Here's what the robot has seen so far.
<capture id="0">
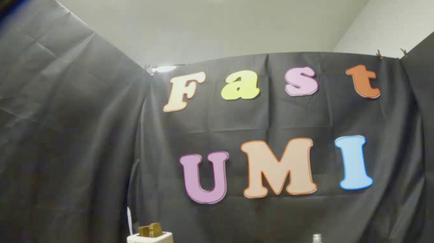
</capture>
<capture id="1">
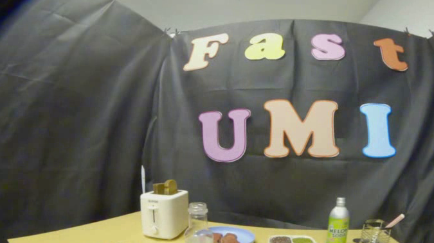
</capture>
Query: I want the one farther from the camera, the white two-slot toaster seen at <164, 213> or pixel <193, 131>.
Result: Pixel <193, 131>
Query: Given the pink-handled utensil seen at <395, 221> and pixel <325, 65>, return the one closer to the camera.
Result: The pink-handled utensil seen at <395, 221>
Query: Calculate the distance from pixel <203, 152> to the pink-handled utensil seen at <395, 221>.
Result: ~96.3 centimeters
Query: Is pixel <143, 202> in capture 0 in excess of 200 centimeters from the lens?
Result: No
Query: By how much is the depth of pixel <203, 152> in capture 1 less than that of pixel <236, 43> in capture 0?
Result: 51.8 centimeters
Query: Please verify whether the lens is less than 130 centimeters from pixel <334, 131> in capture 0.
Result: Yes
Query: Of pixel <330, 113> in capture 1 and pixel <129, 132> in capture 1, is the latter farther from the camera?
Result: Yes
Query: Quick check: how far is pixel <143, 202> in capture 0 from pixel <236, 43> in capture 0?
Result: ~150.6 centimeters
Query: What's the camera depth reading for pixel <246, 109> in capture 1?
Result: ~110.0 centimeters
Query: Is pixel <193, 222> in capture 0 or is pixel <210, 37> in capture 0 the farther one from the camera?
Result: Pixel <210, 37> in capture 0
